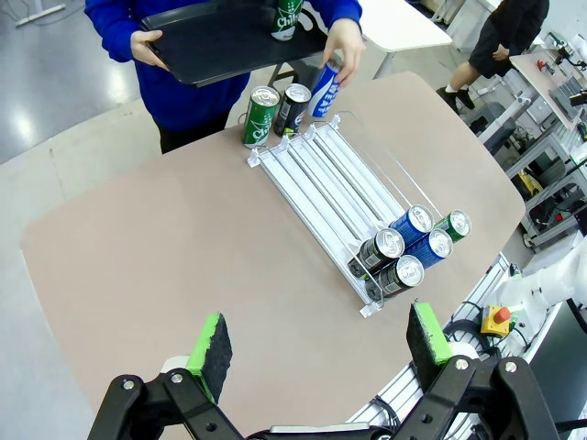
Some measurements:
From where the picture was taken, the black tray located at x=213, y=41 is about 58.7 centimeters away.
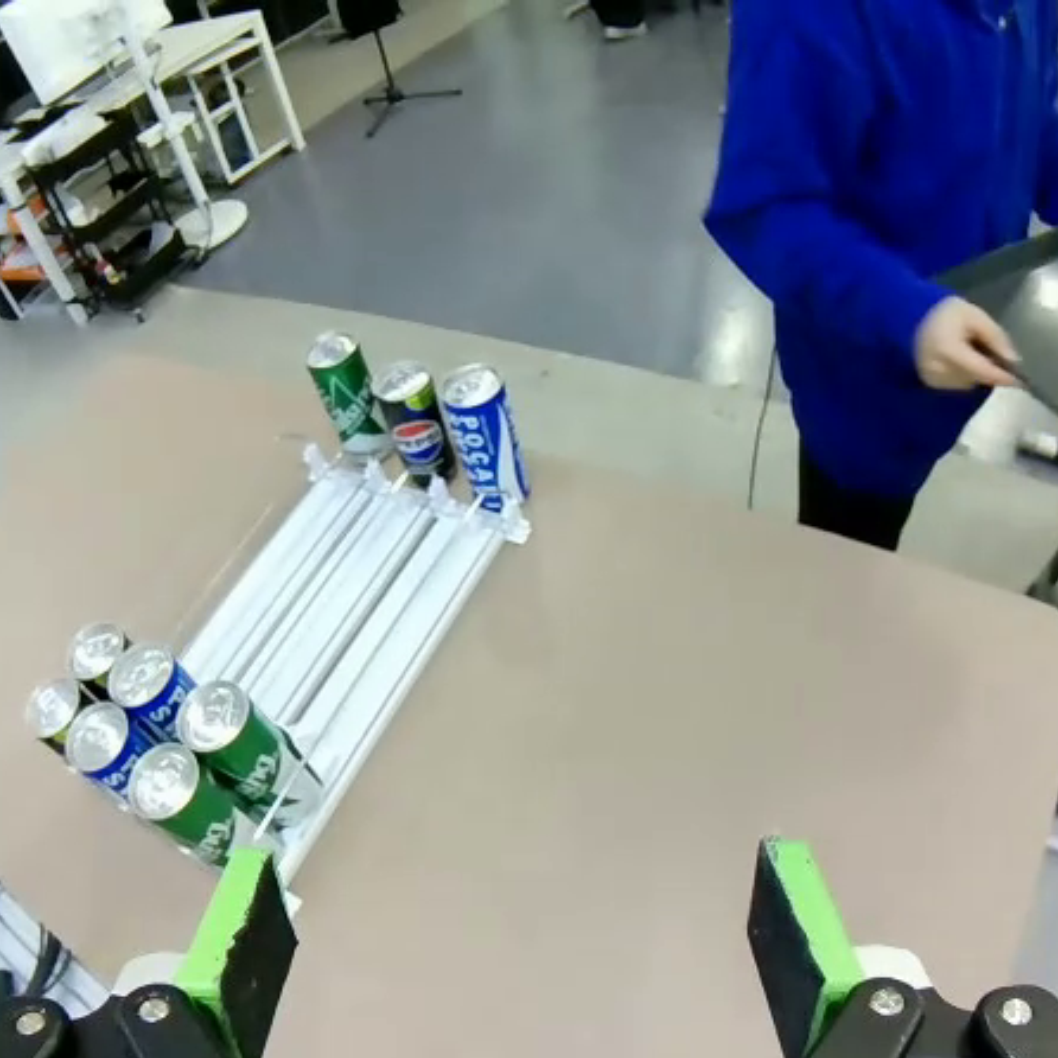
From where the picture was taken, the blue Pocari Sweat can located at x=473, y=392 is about 67.5 centimeters away.
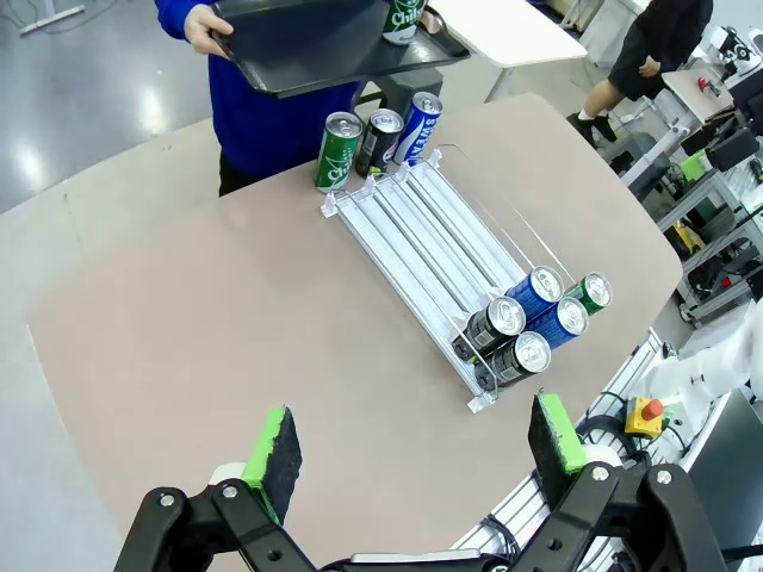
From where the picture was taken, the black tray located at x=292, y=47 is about 55.9 centimeters away.
